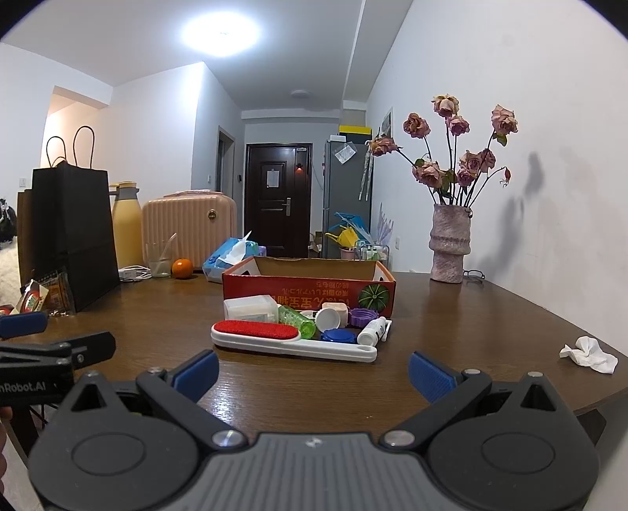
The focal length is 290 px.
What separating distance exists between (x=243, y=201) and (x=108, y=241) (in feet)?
14.88

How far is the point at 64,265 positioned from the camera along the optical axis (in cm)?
44.3

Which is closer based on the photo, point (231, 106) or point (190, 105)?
point (190, 105)

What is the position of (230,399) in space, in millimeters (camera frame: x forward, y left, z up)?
(286, 90, -123)

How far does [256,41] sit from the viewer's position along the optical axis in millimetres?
2145

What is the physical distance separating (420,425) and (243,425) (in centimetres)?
23.1

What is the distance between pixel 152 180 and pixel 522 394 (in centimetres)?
346.2

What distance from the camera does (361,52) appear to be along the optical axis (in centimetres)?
215.2

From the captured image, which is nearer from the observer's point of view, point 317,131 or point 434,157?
point 434,157

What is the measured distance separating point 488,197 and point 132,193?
1267 millimetres

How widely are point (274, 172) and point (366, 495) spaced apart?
5.25 m

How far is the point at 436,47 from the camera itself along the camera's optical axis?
1100 millimetres

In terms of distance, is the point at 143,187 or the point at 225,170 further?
the point at 225,170

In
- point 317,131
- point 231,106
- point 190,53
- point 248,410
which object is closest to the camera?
point 248,410

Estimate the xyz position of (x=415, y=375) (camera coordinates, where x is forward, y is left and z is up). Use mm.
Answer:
(126, -46, -42)

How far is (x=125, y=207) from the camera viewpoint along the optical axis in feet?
2.65

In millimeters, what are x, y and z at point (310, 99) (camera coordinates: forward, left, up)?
(3872, 78, 2845)

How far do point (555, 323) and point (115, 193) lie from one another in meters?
1.34

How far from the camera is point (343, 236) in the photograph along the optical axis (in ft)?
9.97

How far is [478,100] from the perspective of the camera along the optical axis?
33.38 inches

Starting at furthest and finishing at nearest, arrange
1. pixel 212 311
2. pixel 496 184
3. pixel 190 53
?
pixel 190 53, pixel 496 184, pixel 212 311

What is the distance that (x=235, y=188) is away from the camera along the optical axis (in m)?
4.51

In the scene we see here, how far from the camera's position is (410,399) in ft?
0.96
